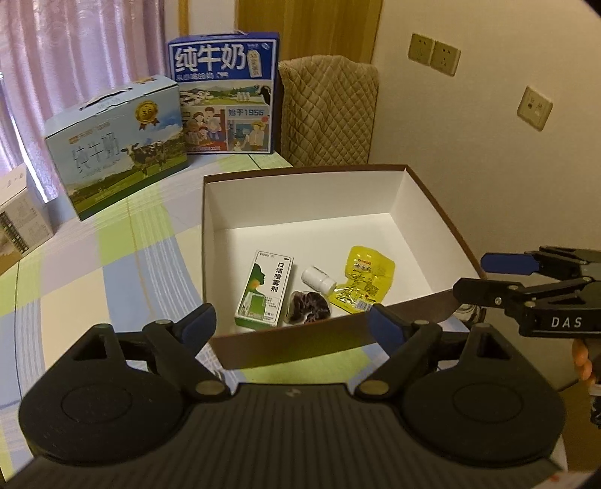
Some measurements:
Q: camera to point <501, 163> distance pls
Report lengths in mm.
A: about 602 millimeters
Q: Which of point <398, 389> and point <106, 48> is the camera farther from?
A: point <106, 48>
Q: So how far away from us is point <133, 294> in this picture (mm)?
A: about 375 millimeters
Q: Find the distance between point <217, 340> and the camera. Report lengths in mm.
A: about 239 millimeters
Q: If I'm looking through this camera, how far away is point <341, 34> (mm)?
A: about 662 millimeters
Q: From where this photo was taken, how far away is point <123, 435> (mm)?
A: about 38 millimeters
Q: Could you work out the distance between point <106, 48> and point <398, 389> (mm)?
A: about 1490 millimeters
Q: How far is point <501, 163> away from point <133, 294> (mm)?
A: about 905 millimeters
